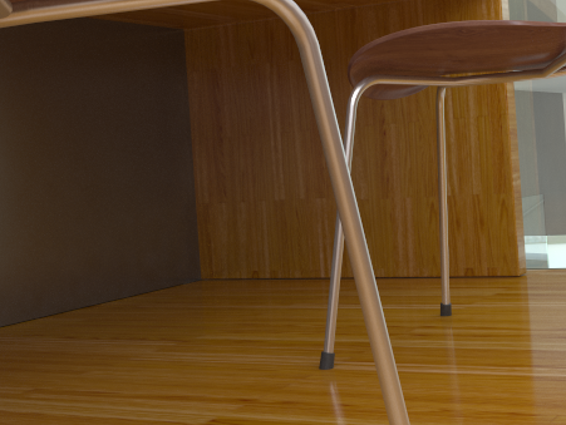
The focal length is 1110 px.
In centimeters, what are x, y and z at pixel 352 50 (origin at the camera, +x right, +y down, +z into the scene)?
(14, -33, 226)

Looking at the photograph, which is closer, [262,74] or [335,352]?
[335,352]

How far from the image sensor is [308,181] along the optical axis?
233 centimetres

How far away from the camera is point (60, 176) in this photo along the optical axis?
6.83 feet

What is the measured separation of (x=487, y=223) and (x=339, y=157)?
1.54 meters

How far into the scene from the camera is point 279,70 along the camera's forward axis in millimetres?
2344

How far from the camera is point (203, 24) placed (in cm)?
239

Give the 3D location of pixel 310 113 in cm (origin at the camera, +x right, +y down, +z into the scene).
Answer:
(6, -21, 232)

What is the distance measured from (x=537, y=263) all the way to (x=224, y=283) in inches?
25.7

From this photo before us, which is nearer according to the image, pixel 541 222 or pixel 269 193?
pixel 541 222

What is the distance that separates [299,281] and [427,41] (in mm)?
1092

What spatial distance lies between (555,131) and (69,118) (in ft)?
3.11

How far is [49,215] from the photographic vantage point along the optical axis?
205 centimetres

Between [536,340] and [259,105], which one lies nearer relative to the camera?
[536,340]

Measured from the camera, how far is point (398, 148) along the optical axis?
7.30 feet

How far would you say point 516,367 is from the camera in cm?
128

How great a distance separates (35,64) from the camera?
203cm

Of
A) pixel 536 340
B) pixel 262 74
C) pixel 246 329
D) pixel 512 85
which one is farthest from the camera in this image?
pixel 262 74

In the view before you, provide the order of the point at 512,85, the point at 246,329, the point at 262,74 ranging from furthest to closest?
the point at 262,74 > the point at 512,85 > the point at 246,329

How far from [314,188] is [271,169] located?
0.36 feet

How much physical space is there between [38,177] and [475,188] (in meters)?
0.83

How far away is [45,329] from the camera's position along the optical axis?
6.16 feet

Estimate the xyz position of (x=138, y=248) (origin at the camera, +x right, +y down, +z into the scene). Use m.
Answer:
(-0.29, 0.07, 2.28)
